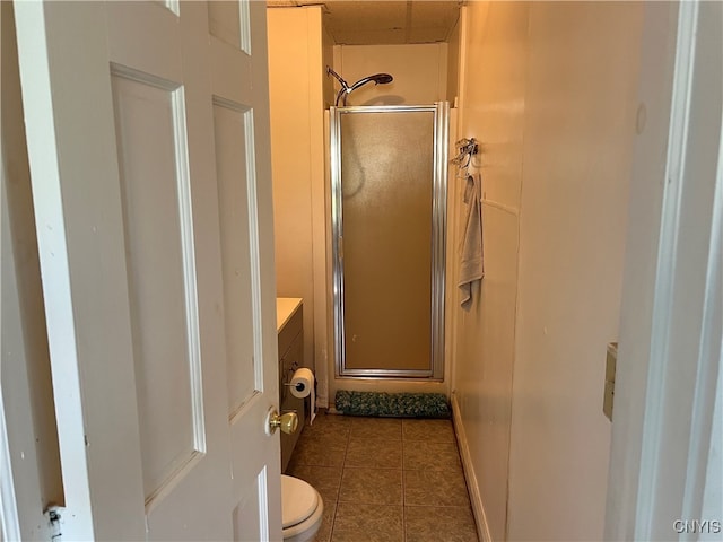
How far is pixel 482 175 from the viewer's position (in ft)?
6.97

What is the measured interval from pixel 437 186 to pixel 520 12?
1660mm

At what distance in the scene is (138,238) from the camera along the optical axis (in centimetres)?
65

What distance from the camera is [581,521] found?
0.94 m

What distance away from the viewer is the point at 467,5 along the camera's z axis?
2625mm

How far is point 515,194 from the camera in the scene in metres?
1.53

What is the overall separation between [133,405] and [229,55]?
1.99 ft

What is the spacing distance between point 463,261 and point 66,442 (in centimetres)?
187

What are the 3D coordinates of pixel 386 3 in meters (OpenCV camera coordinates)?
(0.14, -1.43, 2.71)

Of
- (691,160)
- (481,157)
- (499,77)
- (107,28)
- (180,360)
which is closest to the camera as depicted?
(691,160)

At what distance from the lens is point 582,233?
3.13ft

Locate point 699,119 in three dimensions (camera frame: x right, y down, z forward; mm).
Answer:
(298, -134, 446)

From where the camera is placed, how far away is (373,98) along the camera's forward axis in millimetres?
3438

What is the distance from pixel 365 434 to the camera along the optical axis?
299cm

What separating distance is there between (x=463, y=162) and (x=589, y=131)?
166 centimetres

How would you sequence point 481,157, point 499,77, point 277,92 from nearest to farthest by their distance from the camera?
point 499,77 → point 481,157 → point 277,92

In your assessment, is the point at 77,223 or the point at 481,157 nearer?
the point at 77,223

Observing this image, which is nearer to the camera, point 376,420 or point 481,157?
point 481,157

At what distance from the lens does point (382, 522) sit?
2.21 meters

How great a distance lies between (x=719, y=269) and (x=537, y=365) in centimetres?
87

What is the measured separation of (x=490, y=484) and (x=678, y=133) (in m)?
1.76

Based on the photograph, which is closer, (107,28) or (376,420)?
(107,28)

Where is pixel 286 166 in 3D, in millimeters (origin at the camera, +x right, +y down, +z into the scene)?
(-460, -639, 3100)
